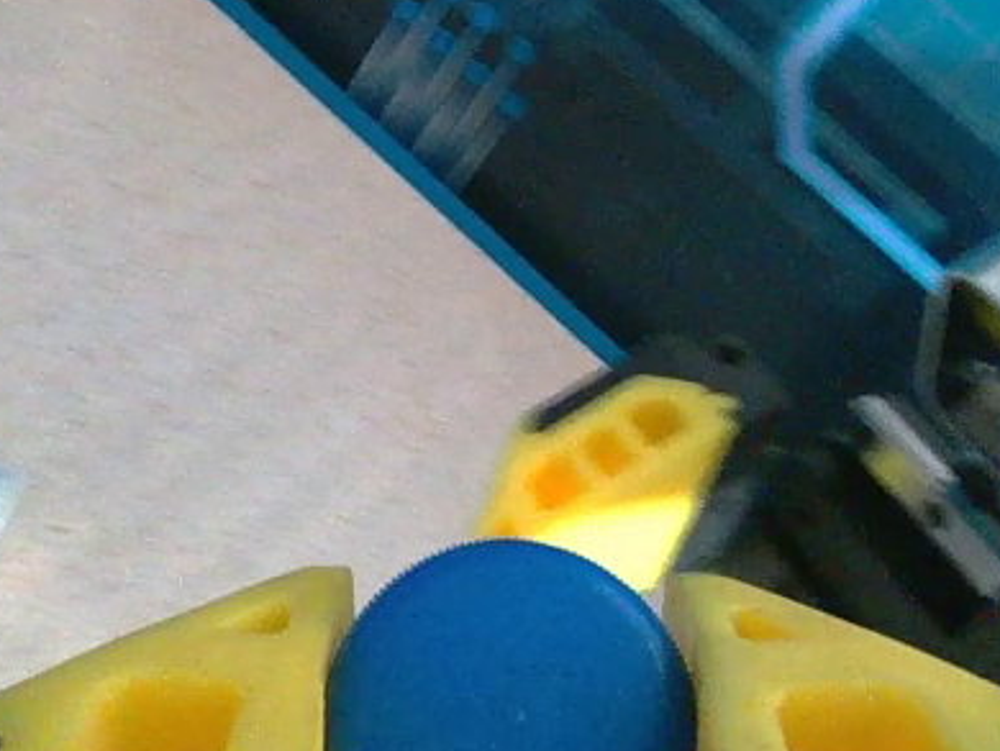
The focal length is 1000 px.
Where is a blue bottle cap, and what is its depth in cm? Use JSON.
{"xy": [508, 744], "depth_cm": 7.5}
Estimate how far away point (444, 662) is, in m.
0.08
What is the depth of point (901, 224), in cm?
66.2
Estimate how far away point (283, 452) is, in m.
0.56
